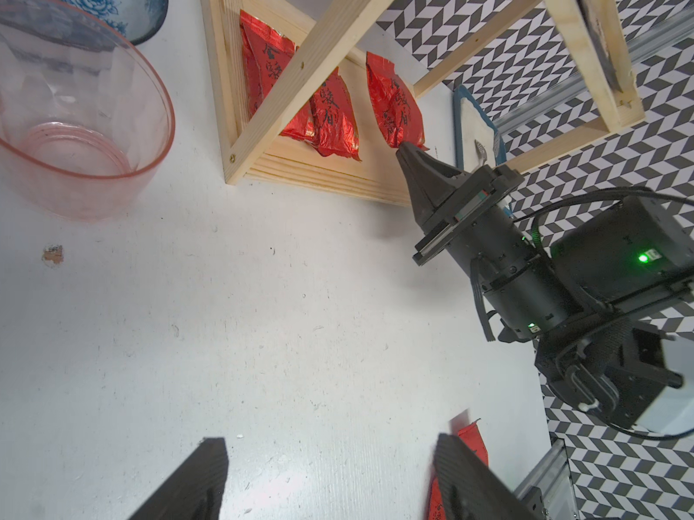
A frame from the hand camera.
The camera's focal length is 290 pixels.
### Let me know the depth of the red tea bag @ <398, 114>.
30.0 cm

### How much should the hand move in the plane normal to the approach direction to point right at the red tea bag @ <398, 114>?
Right: 8.4 cm; up: 9.4 cm

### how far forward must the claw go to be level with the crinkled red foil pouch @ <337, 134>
24.9 cm

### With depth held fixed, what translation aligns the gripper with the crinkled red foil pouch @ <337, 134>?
Right: 2.0 cm; up: 7.8 cm

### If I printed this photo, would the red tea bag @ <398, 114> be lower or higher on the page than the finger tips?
Higher

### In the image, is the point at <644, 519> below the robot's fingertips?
Yes

